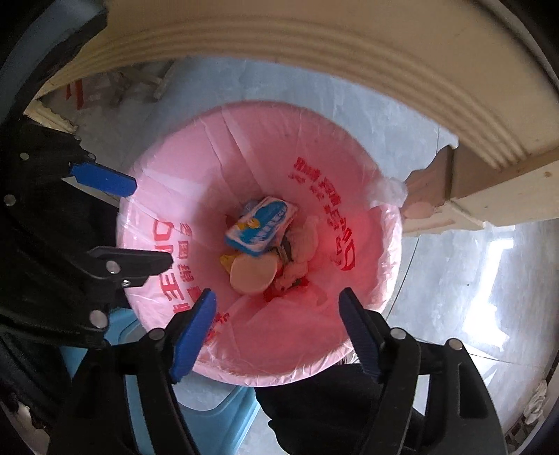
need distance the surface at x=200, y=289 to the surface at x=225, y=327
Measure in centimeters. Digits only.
7

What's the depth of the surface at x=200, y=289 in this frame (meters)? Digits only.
0.27

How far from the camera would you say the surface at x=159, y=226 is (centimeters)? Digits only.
22

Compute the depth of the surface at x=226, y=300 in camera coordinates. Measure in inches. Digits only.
11

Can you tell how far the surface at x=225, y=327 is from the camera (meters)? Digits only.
0.23

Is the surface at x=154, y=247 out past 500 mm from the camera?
no

